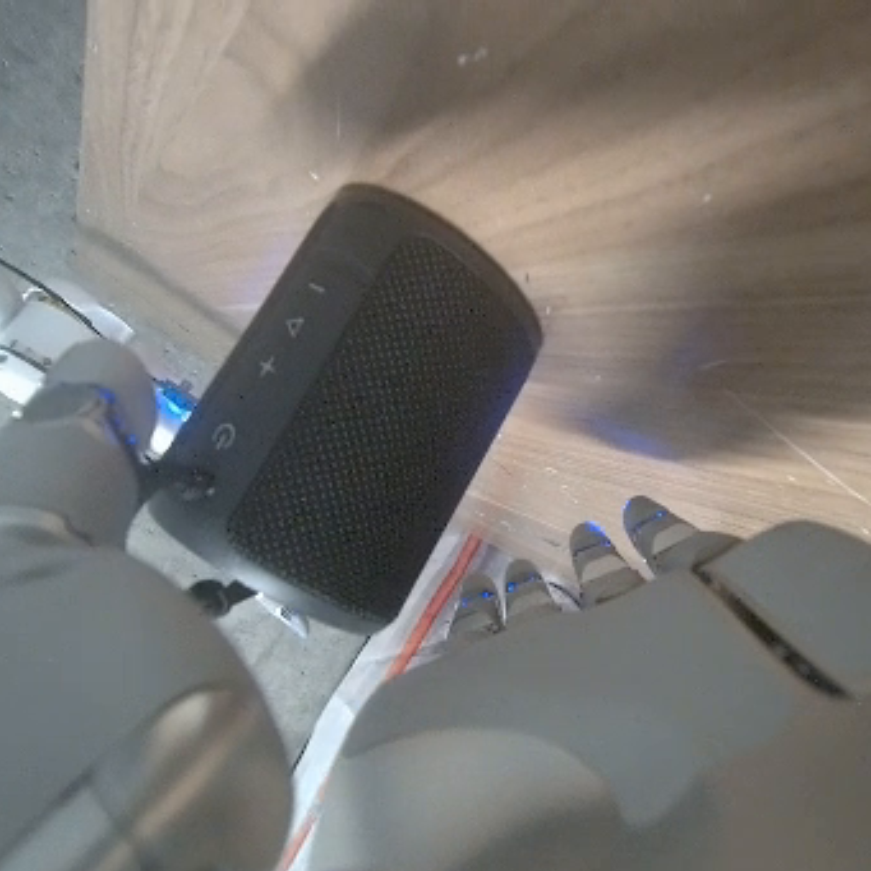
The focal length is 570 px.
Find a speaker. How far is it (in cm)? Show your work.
Pixel: (361, 407)
Edges: (246, 586), (473, 240)
Size in the image = √((473 − 246)² + (586 − 240)²) = 414 px
Real size ≈ 10.1 cm
Depth = focal length × real size ÷ size in the image = 570 × 10.1 ÷ 414 = 13.9 cm
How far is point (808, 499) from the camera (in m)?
0.184
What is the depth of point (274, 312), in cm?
15.2
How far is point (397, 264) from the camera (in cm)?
15.2
